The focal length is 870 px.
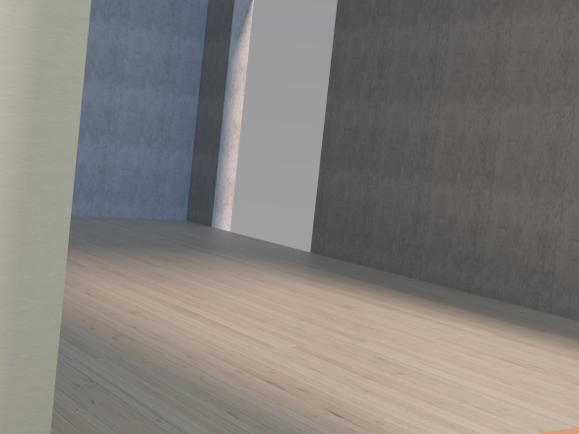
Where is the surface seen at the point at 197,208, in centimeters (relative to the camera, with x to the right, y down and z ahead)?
(-82, -8, 778)

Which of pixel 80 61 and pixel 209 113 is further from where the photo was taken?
pixel 209 113

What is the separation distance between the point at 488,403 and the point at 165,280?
2.14m

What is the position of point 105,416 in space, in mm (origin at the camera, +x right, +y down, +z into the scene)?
(-462, 503, 2225)

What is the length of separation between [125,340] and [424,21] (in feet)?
10.8

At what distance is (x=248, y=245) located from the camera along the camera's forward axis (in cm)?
643

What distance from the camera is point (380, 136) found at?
5830 millimetres

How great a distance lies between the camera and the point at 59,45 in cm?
172

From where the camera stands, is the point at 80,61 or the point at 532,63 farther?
the point at 532,63

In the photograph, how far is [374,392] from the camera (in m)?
2.72

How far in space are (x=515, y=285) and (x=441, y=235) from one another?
0.64 m

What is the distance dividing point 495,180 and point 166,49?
3.67m

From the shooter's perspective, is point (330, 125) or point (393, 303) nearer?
point (393, 303)

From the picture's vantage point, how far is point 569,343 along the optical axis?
3856 mm

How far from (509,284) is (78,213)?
3891 millimetres

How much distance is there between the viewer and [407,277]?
5.57 metres

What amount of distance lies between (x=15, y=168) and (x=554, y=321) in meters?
3.38

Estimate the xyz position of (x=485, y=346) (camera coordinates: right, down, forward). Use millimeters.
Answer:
(812, 537, 3600)

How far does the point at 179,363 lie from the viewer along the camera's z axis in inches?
111

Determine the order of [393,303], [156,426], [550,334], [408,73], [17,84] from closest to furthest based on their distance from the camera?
1. [17,84]
2. [156,426]
3. [550,334]
4. [393,303]
5. [408,73]

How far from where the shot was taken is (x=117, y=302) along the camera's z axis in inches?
147

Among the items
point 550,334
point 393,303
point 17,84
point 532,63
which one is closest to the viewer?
point 17,84

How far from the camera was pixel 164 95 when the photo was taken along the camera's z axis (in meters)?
7.66
